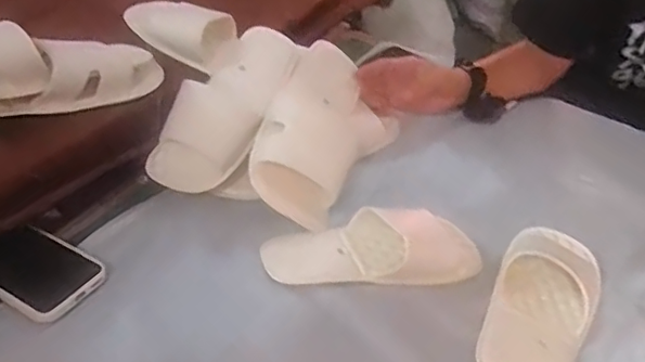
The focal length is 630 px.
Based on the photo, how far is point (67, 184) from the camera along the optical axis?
628 millimetres

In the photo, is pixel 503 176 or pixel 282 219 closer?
pixel 282 219

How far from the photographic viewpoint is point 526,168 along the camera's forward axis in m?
0.867

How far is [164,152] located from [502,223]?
41.0cm

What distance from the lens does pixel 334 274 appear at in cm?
64.4

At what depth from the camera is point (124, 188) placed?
0.700 meters

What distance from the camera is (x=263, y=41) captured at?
2.528 ft

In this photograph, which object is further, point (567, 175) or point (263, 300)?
point (567, 175)

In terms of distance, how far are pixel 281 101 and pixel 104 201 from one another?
237mm

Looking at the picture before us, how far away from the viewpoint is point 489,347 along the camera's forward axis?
0.590 m

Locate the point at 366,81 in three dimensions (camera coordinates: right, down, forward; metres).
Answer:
(0.056, -0.128, 0.817)

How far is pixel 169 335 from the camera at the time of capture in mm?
569

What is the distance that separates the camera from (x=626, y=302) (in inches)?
27.34

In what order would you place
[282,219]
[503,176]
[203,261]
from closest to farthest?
[203,261] → [282,219] → [503,176]

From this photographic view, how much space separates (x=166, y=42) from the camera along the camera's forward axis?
782mm

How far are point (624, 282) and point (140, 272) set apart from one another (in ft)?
1.719

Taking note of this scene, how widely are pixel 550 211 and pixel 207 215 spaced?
429mm

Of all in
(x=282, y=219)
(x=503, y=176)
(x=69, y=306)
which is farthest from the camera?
(x=503, y=176)

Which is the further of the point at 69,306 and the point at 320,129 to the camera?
the point at 320,129

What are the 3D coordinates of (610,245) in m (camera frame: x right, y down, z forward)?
(0.337, 0.075, 0.771)

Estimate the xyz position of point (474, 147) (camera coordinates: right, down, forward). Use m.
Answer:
(0.206, -0.046, 0.880)

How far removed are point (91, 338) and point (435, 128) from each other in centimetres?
53.8

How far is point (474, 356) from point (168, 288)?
28.8cm
